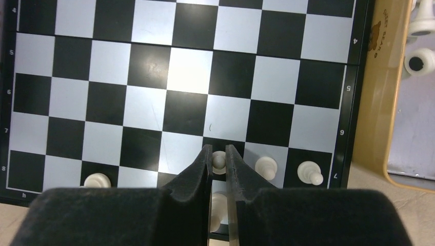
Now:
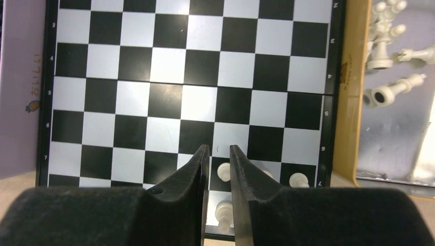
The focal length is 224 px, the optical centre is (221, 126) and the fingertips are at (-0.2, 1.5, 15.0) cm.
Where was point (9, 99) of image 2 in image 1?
out of view
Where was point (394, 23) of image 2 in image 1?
out of view
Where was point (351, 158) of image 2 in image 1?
[379, 146]
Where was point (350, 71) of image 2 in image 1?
[384, 32]
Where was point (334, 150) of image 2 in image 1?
[355, 135]
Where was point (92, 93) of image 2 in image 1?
[61, 54]
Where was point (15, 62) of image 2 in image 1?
out of view
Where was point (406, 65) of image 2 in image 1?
out of view
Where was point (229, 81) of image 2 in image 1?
[228, 44]
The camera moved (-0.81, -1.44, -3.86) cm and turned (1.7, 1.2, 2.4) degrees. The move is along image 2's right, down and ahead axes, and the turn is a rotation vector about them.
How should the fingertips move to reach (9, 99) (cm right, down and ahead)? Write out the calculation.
Match in image 1: out of view, so can't triangulate
Depth ≈ 18.7 cm
Right of the camera ≈ -18.0 cm
Down from the camera ≈ -2.3 cm
From the fingertips = (right, down, depth) − fingertips = (-18.0, -2.3, 18.7) − (-0.2, 1.5, 15.0) = (-17.8, -3.8, 3.7) cm
Between the fingers? no
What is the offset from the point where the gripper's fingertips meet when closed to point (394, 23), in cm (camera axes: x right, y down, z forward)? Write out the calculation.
Match in image 1: out of view, so can't triangulate
Depth ≈ 20.3 cm
Right of the camera ≈ 16.0 cm
Down from the camera ≈ -9.6 cm
From the fingertips = (right, down, depth) − fingertips = (16.0, -9.6, 20.3) − (-0.2, 1.5, 15.0) = (16.2, -11.1, 5.3) cm
Between the fingers? no
